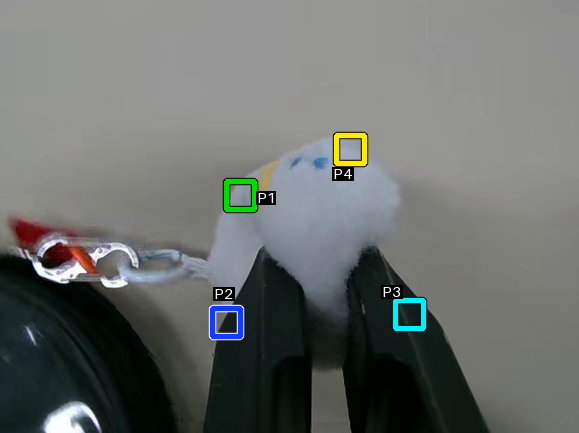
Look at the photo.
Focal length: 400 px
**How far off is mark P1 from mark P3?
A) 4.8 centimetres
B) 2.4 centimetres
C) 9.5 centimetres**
A)

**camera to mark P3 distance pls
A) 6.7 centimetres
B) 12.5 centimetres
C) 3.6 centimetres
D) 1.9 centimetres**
A)

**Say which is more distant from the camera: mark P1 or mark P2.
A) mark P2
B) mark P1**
B)

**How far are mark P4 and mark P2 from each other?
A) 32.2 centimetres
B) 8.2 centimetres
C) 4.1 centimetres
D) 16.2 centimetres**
C)

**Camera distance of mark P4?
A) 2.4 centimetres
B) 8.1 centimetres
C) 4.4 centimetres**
B)

